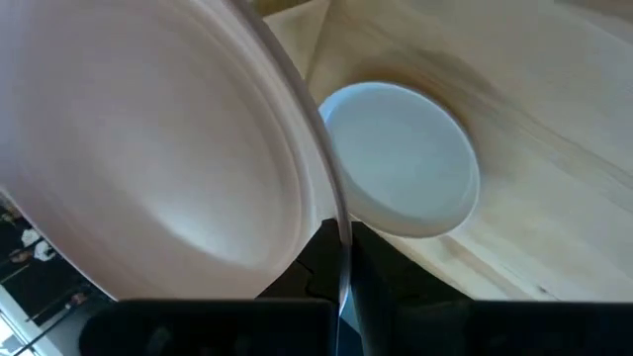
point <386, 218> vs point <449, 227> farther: point <386, 218>
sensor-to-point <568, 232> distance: 28 cm
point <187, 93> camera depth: 12 cm
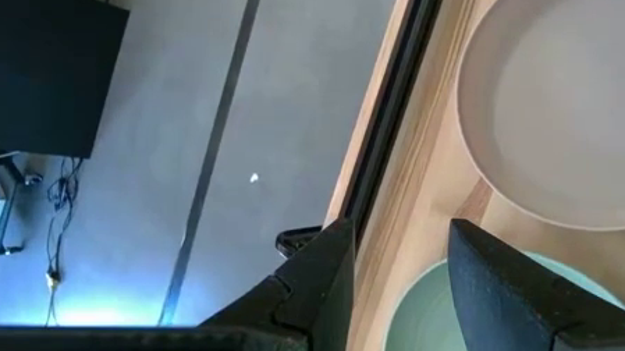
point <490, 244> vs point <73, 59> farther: point <73, 59>
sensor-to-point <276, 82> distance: 171 cm
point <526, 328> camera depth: 6 cm
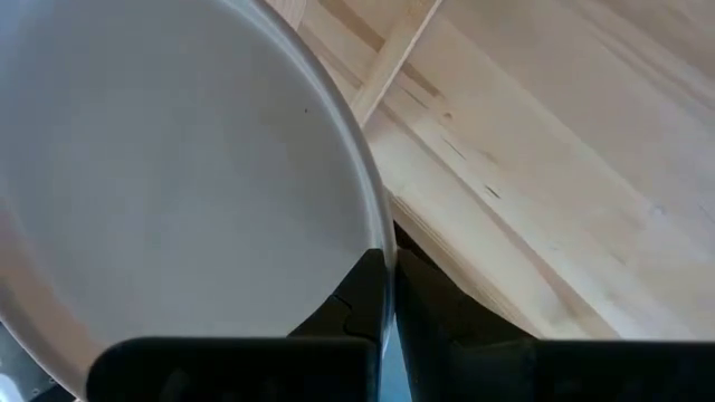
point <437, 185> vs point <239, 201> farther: point <437, 185>
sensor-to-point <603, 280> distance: 27 cm
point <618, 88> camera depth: 21 cm
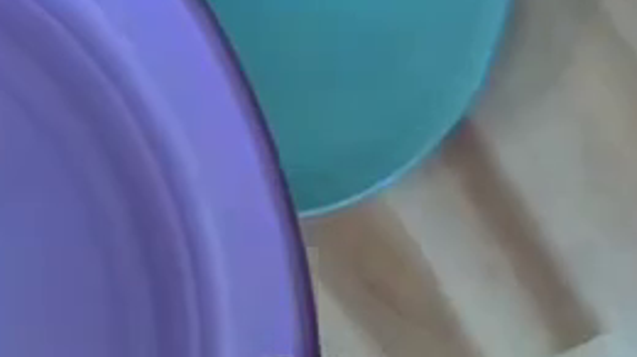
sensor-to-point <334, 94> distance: 33 cm
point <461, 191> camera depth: 31 cm
